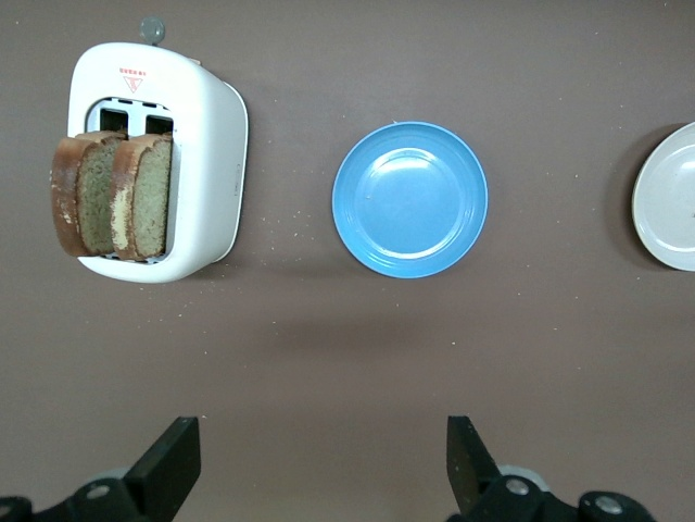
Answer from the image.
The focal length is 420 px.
Which of the blue plate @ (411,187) and the slice @ (143,158) is closer to the fingertips of the robot arm? -> The slice
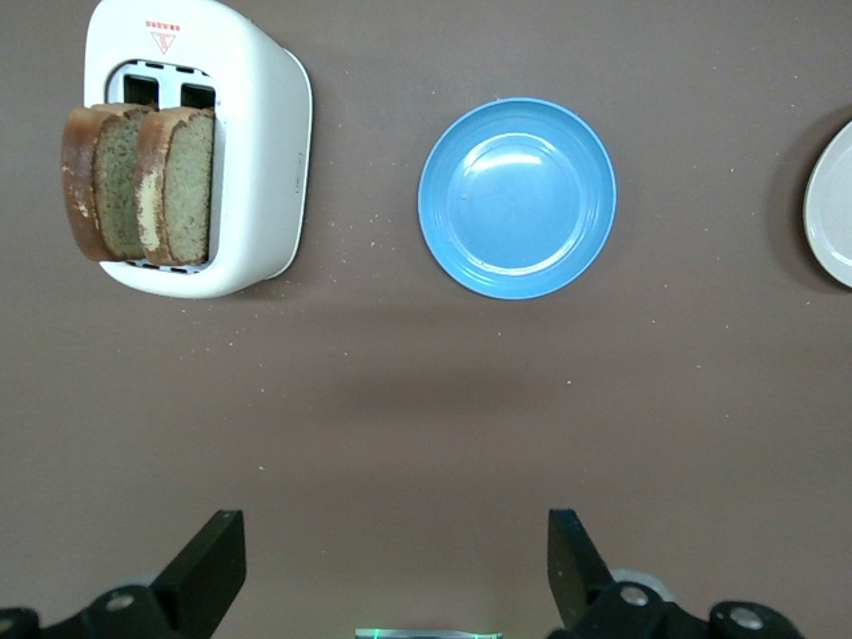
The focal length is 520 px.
Which of the blue plate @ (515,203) and the slice @ (176,136) is closer to the fingertips of the robot arm? -> The slice
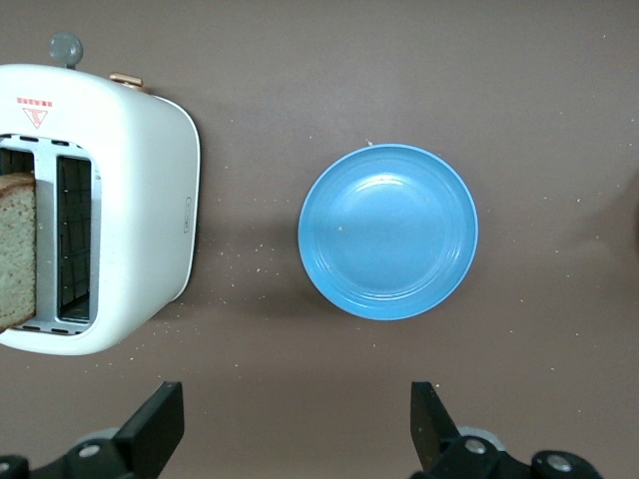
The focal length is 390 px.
Which of the slice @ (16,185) and the blue plate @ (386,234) is closer to the fingertips of the robot arm? -> The slice
